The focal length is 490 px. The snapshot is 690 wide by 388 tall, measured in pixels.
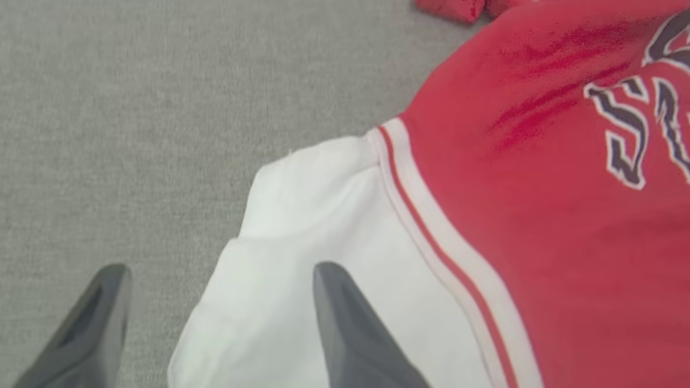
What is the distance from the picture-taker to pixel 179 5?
0.288 m

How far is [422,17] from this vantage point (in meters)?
0.305

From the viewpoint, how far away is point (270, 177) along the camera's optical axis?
0.208 meters

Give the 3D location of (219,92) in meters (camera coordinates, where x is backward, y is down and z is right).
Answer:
(-0.241, -0.051, -0.062)

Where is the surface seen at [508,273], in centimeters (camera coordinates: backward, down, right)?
(-19.6, 3.0, 6.0)

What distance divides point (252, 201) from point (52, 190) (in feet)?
0.285

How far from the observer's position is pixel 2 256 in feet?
0.551

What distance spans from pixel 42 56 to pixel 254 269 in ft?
0.578

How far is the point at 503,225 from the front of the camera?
0.209m

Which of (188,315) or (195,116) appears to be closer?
(188,315)

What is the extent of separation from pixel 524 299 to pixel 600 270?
0.035 metres

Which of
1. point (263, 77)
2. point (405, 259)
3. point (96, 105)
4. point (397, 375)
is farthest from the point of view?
point (263, 77)

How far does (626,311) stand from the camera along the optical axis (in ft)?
0.636

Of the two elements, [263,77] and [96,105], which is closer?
[96,105]

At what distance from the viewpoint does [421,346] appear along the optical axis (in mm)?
176

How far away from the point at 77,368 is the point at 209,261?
0.115 meters

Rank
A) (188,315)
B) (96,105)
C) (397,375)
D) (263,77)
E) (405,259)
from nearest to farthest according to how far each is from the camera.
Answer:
(397,375) → (188,315) → (405,259) → (96,105) → (263,77)

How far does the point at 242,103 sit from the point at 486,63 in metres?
0.114

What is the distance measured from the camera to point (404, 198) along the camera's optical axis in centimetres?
21.0

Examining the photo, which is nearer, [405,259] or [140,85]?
[405,259]

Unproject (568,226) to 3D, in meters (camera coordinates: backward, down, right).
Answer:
(-0.213, 0.014, 0.087)

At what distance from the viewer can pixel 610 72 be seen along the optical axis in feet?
0.884
